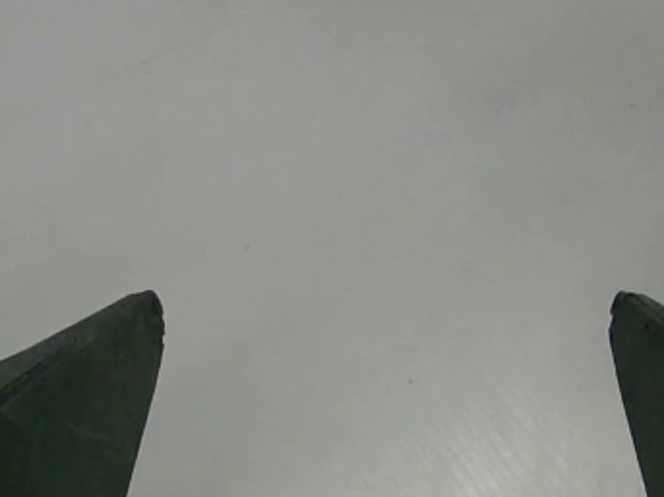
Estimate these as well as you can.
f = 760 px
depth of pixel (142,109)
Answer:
~17.8 inches
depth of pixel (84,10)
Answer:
~19.0 inches
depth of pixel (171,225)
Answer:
~16.6 inches
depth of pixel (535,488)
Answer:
~14.3 inches
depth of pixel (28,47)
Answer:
~18.5 inches
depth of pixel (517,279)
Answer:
~16.1 inches
